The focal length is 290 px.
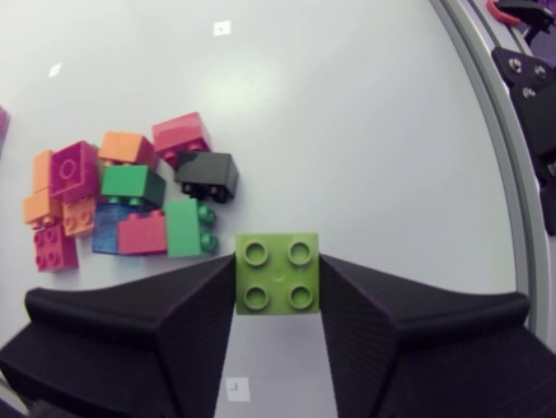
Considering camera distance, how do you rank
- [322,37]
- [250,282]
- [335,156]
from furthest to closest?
[322,37]
[335,156]
[250,282]

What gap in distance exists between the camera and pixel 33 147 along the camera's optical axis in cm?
20.0

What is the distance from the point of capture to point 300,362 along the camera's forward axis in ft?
0.539

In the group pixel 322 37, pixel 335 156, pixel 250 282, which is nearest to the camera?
pixel 250 282

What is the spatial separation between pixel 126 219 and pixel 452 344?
168 mm

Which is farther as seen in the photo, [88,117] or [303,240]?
[88,117]

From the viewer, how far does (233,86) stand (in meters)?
0.204

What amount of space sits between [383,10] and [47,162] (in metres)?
0.325

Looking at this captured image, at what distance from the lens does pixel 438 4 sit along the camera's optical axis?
21.1 centimetres

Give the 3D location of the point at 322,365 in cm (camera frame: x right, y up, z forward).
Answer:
(2.8, -10.0, 16.4)

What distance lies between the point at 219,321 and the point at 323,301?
3.6cm

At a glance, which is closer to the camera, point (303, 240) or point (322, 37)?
point (303, 240)

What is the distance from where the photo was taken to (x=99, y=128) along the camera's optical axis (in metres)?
0.200

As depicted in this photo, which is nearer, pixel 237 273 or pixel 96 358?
pixel 96 358

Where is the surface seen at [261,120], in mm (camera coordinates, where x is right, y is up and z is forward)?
(-12, 62, 197)

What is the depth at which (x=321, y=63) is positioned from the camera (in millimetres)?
207

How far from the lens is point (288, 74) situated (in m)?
0.205

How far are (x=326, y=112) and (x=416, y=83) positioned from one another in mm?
87

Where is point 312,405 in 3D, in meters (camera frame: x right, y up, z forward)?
(0.022, -0.130, 0.158)

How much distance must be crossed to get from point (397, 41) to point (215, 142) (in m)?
0.184

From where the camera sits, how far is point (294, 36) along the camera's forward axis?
0.213 meters

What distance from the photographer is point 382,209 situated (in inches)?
7.19

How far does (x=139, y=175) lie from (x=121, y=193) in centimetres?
1.6
